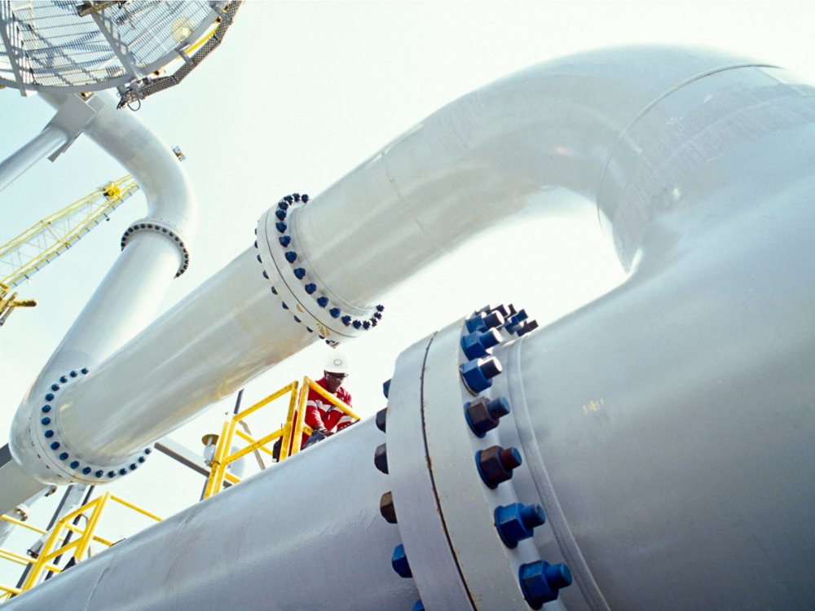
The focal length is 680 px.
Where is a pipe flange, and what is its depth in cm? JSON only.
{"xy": [305, 281], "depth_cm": 411.2}
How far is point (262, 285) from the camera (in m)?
4.221
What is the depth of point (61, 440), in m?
4.915
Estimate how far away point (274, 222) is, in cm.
417.4
